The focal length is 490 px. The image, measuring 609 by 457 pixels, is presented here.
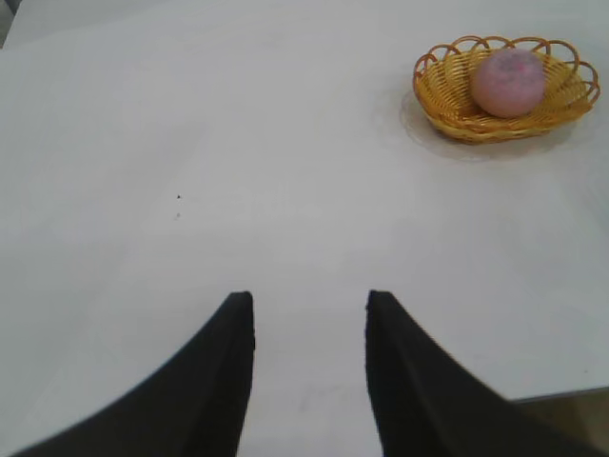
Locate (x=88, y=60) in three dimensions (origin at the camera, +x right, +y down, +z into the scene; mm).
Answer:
(-233, -163, 519)

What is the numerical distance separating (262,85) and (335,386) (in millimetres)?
306

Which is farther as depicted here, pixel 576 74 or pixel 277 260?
pixel 576 74

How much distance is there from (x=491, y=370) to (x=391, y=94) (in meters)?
0.28

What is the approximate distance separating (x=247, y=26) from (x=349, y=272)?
1.075ft

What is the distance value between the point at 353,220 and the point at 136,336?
186 millimetres

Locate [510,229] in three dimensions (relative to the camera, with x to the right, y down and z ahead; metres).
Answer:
(0.161, 0.011, 0.398)

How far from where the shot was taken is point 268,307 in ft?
1.18

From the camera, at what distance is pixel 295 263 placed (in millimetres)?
380

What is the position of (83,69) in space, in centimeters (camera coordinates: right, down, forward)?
(-23.5, -15.1, 51.1)

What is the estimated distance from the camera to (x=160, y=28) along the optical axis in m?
0.55

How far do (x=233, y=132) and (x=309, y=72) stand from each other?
4.38 inches

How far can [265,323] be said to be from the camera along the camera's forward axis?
1.157 feet

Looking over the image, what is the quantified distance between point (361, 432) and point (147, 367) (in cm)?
14.8

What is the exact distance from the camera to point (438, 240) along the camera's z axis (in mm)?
392

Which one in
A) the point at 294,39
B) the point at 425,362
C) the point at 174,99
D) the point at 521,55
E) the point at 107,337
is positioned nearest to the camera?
the point at 425,362

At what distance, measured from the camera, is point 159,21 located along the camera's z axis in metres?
0.56

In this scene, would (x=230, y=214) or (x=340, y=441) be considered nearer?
(x=340, y=441)

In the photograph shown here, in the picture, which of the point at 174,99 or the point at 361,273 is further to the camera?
the point at 174,99

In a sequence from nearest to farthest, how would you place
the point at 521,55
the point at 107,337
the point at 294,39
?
the point at 107,337, the point at 521,55, the point at 294,39

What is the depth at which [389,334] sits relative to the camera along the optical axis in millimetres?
98

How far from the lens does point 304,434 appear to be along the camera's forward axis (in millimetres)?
311

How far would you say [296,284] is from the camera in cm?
37.0
